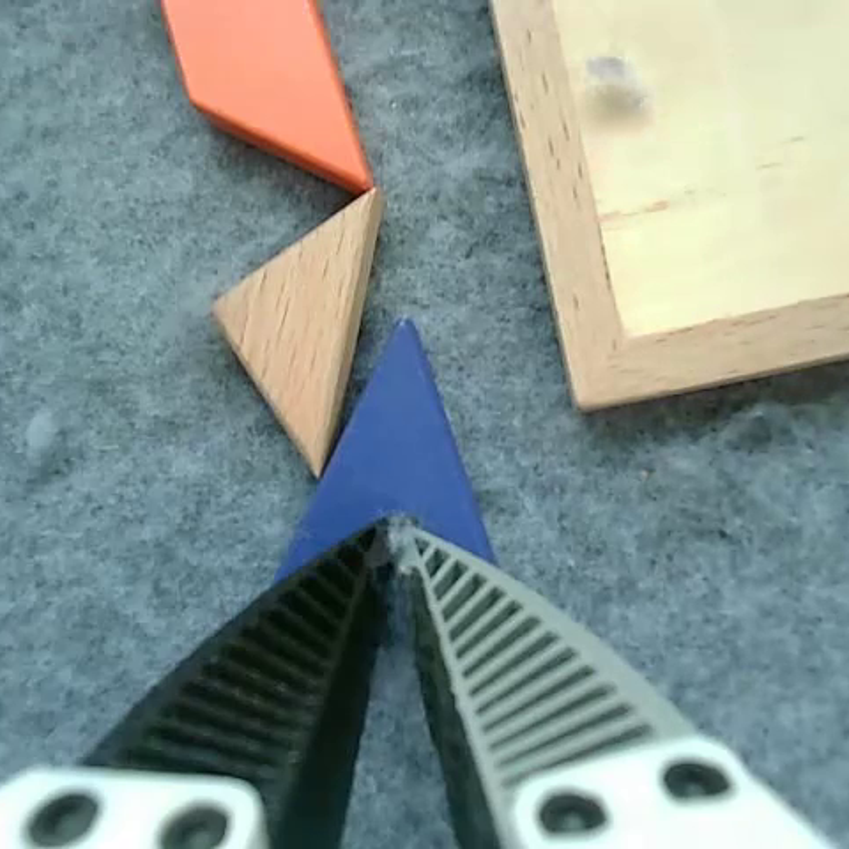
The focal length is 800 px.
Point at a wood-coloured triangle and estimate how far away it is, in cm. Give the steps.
Location: (305, 326)
Opposite edges: (215, 304), (357, 334)
Apparent size = √((357 - 215)² + (334 - 304)²) = 145 px
Real size ≈ 2.4 cm
Distance = focal length × real size / apparent size = 800 × 2.4 / 145 = 13.2 cm
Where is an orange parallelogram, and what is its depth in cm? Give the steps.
Location: (259, 73)
Opposite edges: (206, 114), (337, 72)
Apparent size = √((337 - 206)² + (114 - 72)²) = 138 px
Real size ≈ 2.3 cm
Distance = focal length × real size / apparent size = 800 × 2.3 / 138 = 13.3 cm
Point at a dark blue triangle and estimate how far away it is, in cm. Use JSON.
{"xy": [393, 444], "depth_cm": 12.8}
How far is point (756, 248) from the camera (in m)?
0.129
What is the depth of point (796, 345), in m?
0.125
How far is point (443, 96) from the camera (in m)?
0.140
